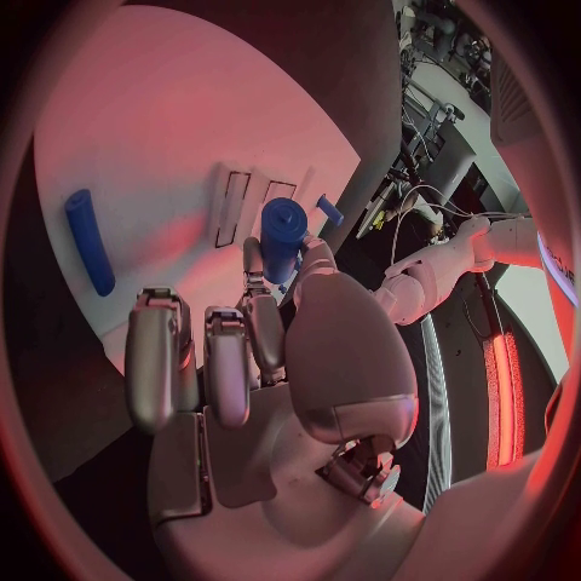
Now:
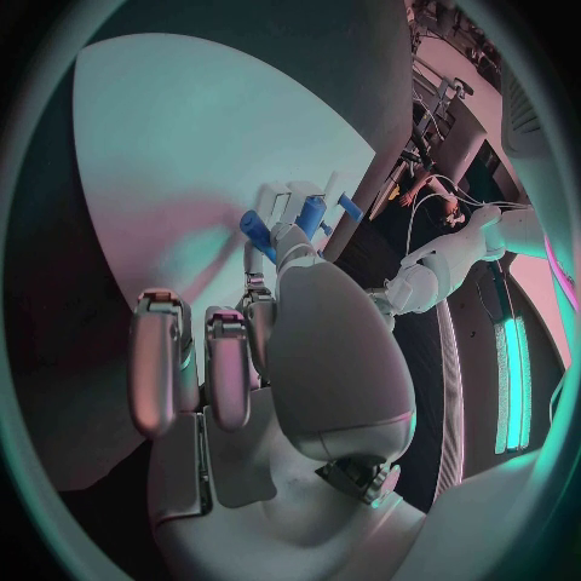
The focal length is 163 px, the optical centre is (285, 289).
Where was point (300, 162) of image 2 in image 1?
[268, 145]
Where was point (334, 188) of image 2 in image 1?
[311, 185]
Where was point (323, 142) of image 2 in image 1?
[296, 127]
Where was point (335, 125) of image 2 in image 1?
[310, 111]
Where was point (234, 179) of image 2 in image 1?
[184, 149]
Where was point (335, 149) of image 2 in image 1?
[312, 140]
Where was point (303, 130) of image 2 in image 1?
[269, 107]
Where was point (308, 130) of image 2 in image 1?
[275, 108]
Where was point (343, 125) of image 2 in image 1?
[320, 114]
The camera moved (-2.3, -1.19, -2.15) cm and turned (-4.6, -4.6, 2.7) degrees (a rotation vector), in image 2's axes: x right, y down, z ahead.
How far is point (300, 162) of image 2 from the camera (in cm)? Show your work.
In image 1: (268, 145)
Lens distortion: too large to triangulate
Depth ≈ 12.4 cm
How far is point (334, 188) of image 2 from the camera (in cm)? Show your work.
In image 1: (311, 185)
Lens distortion: too large to triangulate
Depth ≈ 19.6 cm
